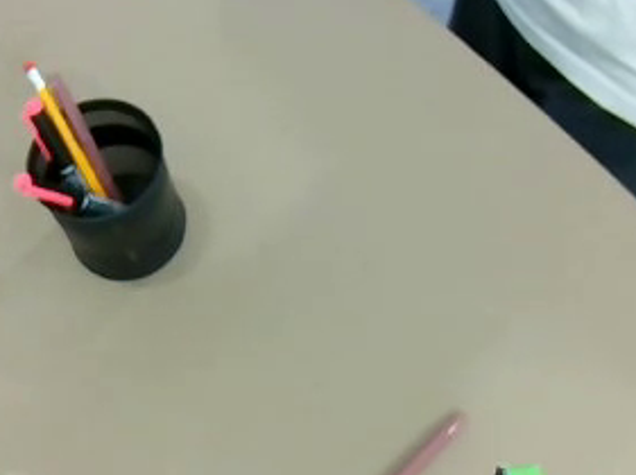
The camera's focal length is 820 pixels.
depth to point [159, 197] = 0.48 m
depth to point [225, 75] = 0.61 m
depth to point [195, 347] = 0.52 m
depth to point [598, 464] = 0.49 m
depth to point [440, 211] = 0.56 m
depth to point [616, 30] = 0.66 m
